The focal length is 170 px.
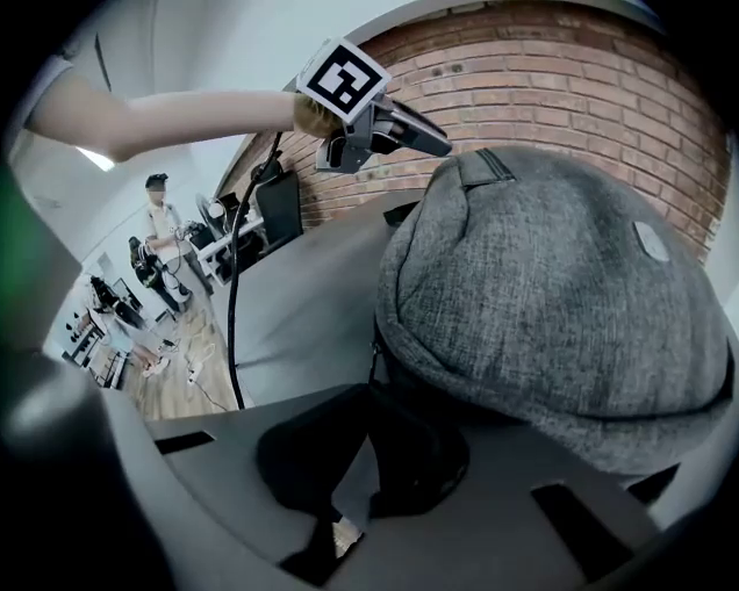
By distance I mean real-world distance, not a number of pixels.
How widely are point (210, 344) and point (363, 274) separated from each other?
206.1cm

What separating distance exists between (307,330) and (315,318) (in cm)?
1.8

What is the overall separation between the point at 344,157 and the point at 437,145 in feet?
0.392

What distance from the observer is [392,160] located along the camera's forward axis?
639 mm

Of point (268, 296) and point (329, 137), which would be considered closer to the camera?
point (329, 137)

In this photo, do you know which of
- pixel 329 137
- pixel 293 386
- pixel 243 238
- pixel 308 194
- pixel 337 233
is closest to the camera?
pixel 293 386

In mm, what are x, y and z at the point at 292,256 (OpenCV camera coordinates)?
(-176, -91, 377)

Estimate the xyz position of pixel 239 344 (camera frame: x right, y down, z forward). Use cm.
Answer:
(-17.0, 6.4, 19.6)

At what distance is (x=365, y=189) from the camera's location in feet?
2.663

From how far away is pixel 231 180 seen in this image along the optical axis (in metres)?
1.655

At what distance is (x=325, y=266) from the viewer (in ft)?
0.983

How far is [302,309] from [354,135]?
0.707ft

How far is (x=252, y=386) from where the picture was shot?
0.482 feet

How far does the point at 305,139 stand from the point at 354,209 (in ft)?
2.298

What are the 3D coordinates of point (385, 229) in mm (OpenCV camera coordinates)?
(34, -146, 372)

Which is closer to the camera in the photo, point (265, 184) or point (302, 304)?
point (302, 304)

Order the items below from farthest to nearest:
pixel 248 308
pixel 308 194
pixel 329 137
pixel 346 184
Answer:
1. pixel 308 194
2. pixel 346 184
3. pixel 248 308
4. pixel 329 137

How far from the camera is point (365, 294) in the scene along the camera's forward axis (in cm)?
21.8

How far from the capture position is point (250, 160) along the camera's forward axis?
119.7cm

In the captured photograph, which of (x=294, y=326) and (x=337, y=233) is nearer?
(x=294, y=326)

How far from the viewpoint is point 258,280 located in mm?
323

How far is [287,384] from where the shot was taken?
0.471 feet

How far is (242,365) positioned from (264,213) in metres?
1.363
